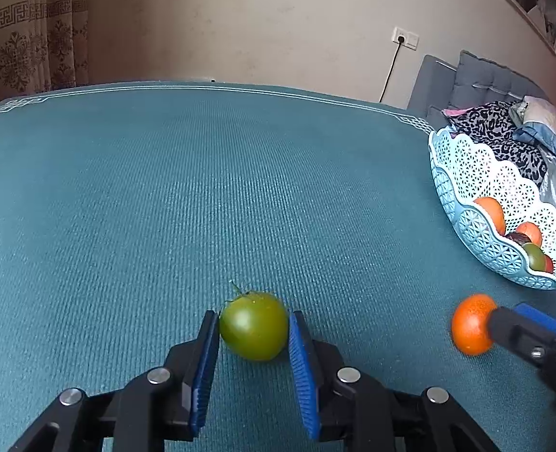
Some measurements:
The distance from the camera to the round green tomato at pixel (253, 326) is 4 inches.
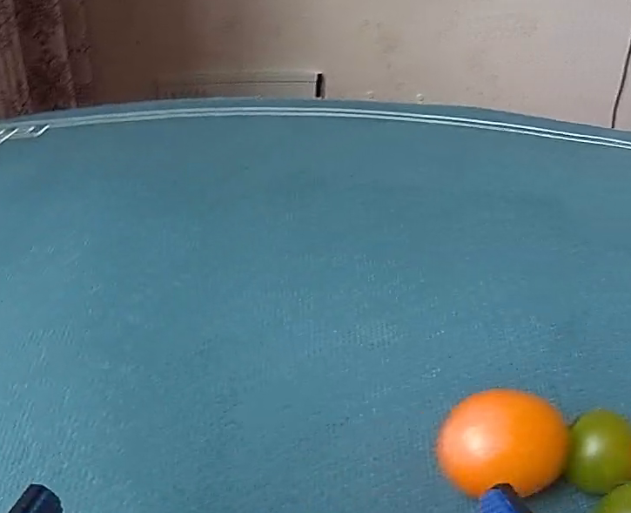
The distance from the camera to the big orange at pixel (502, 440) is 6 inches.
